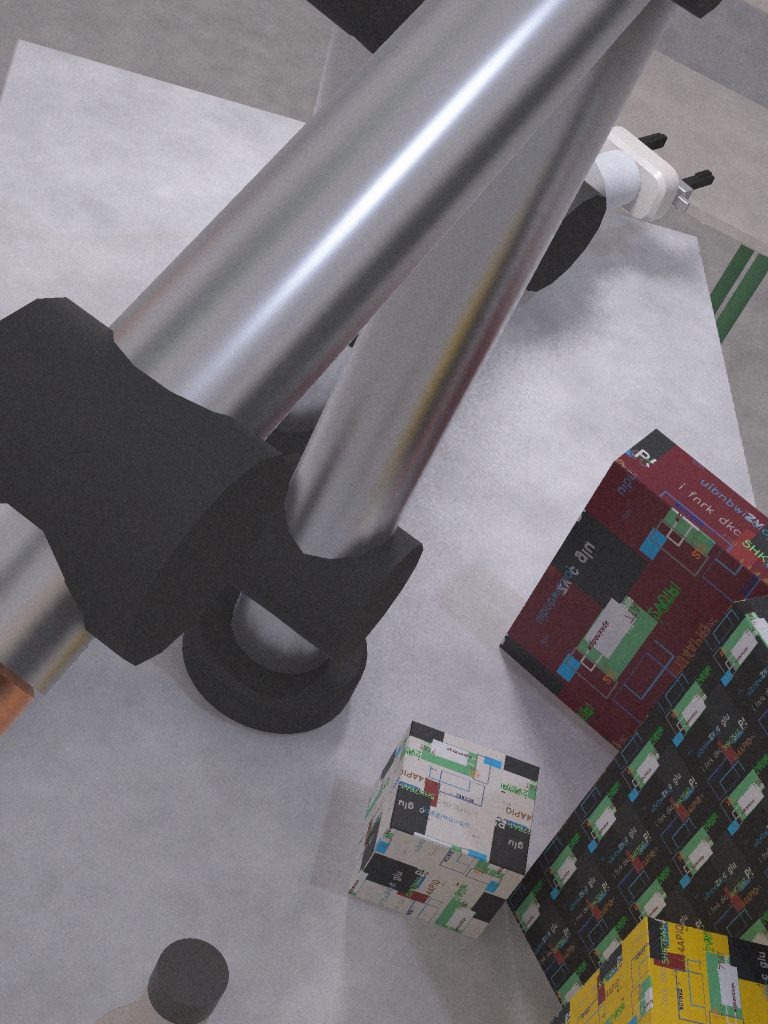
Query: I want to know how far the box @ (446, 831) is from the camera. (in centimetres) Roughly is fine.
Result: 94 cm.
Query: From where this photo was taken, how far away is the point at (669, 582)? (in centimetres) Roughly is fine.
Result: 104 cm.
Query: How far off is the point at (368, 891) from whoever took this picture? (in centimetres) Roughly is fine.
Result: 97 cm.
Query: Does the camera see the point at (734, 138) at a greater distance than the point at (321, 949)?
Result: Yes.
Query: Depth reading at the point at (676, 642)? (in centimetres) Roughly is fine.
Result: 105 cm.
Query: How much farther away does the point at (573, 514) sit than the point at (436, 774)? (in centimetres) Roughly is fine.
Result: 32 cm.
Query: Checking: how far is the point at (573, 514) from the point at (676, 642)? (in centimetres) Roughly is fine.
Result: 24 cm.
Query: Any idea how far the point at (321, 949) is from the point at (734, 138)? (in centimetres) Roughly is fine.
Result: 209 cm.
